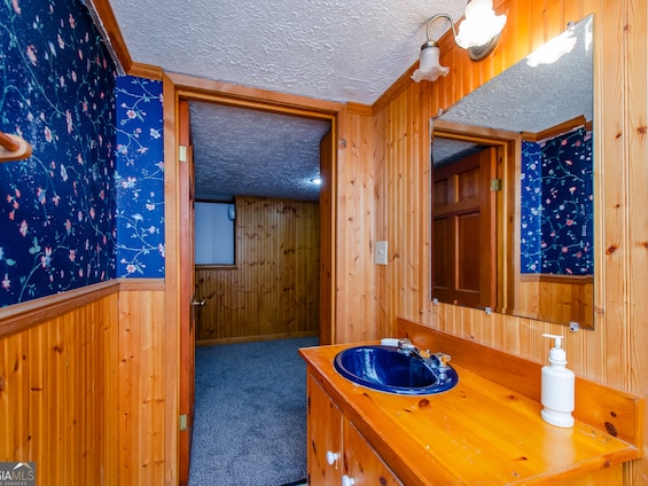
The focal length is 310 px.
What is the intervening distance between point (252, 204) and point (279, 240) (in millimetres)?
646

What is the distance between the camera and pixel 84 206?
1.14m

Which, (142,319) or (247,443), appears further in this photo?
(247,443)

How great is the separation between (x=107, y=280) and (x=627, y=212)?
1819mm

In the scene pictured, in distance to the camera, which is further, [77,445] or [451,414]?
[77,445]

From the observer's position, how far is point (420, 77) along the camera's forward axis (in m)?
1.24

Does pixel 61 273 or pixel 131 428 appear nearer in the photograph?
pixel 61 273

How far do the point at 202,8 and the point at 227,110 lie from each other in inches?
30.2

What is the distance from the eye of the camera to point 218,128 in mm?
2142

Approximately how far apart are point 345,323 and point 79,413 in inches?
49.0

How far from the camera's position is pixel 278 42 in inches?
52.0

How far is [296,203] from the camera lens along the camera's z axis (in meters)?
4.82

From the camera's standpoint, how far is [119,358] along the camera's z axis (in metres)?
1.51

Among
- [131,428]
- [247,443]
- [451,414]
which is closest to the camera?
[451,414]

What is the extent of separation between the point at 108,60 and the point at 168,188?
1.92ft

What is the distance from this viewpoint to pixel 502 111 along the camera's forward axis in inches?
43.3

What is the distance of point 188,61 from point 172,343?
4.44 feet

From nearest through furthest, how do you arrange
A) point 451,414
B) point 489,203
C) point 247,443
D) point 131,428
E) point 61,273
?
point 451,414 → point 61,273 → point 489,203 → point 131,428 → point 247,443

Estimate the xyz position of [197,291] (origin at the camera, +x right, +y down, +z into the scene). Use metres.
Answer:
(-1.72, 0.67, 4.34)

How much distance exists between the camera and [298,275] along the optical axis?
4845 millimetres

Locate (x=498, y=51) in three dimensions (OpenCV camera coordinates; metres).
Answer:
(0.60, -0.66, 1.07)

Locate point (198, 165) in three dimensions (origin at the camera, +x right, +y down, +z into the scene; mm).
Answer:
(-1181, -734, 3006)

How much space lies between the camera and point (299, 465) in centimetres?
184
